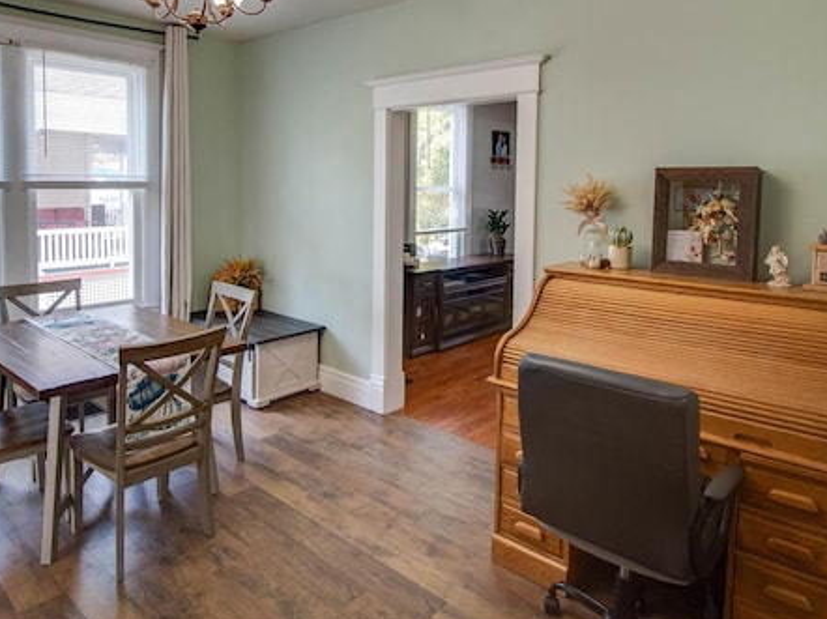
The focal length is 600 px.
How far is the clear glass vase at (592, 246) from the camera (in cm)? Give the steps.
Edges: (593, 217), (592, 268)
True span ≈ 23.5 cm
Span in pixels = √((593 - 592)² + (268 - 217)²) = 51 px
Depth = focal length · true span / span in pixels = 600 · 23.5 / 51 = 276.5 cm
